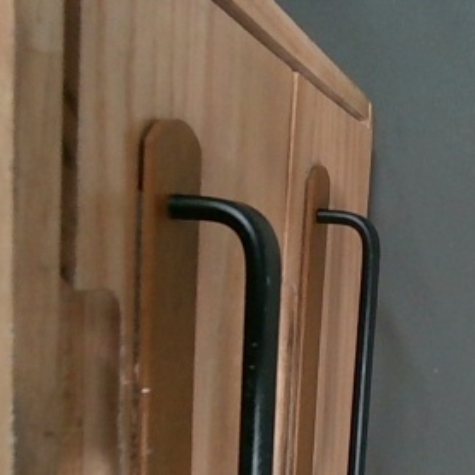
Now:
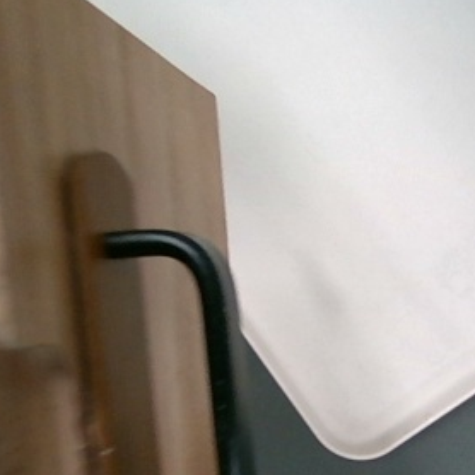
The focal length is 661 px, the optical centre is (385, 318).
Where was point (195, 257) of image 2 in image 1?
moved
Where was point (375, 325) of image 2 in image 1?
out of view
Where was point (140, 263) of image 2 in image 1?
moved
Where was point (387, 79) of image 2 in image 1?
out of view
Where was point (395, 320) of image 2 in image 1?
out of view
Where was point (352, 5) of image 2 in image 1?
out of view
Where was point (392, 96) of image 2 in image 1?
out of view
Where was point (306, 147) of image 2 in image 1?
out of view
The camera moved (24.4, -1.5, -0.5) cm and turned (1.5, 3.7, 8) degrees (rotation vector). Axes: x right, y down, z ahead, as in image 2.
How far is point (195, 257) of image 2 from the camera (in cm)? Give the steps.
Match in image 1: it moved, so can't triangulate
Depth ~ 16.5 cm
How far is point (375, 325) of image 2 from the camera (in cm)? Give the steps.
Match in image 1: out of view, so can't triangulate
Depth ~ 43.8 cm
